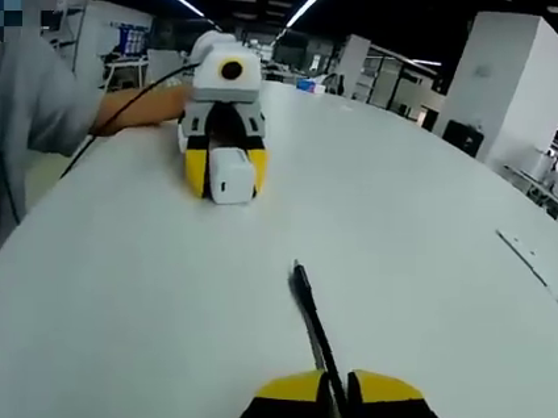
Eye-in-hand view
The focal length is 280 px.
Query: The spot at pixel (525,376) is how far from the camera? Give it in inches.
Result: About 4.3 inches.
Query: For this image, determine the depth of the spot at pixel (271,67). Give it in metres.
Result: Approximately 5.200 metres.
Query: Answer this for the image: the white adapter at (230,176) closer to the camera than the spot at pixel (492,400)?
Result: No.
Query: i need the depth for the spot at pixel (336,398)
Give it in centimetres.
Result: It's 10.3 centimetres away.
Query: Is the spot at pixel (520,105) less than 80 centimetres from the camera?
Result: No.
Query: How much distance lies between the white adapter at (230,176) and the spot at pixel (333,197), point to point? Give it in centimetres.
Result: approx 11.8 centimetres
